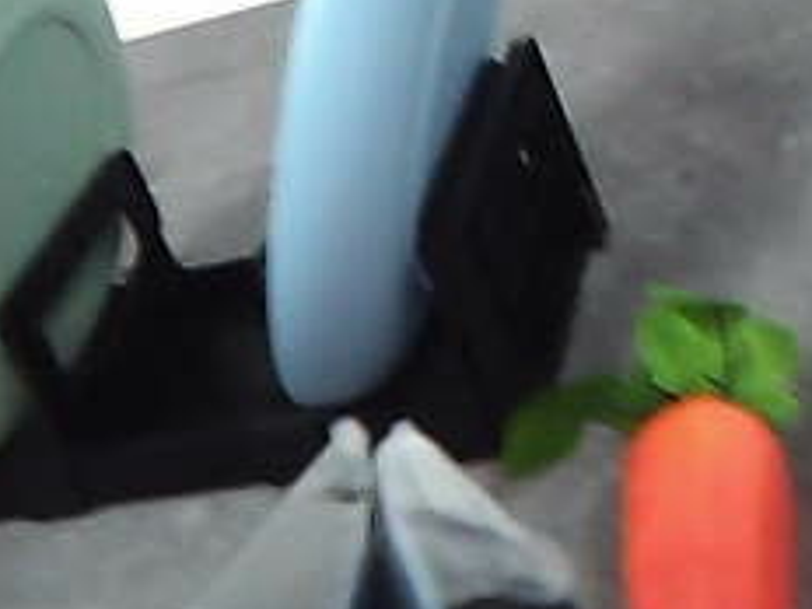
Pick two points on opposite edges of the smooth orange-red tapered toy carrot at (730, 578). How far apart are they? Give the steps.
Real size ≈ 3.7 cm
Edge pixels: (623, 574), (791, 581)
Size in the image = √((791 - 623)² + (581 - 574)²) = 168 px
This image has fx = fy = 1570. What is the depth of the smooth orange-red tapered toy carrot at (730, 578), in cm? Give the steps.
Depth = focal length · real size / size in the image = 1570 · 3.7 / 168 = 34.6 cm
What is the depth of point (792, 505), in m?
0.383
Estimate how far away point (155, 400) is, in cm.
54.5
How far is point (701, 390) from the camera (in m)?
0.407
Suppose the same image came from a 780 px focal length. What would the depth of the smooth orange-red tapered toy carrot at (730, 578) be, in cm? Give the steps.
Depth = focal length · real size / size in the image = 780 · 3.7 / 168 = 17.2 cm
